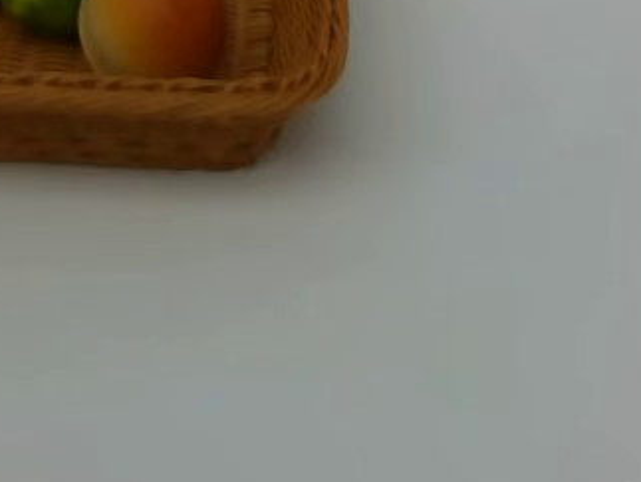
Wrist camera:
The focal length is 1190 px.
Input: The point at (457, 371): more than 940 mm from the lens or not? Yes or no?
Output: no
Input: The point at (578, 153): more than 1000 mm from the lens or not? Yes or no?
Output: no
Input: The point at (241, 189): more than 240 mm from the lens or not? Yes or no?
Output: yes
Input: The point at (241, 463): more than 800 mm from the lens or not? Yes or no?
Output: no
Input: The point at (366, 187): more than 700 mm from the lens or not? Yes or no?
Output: no
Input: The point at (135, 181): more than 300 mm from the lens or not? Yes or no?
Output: yes
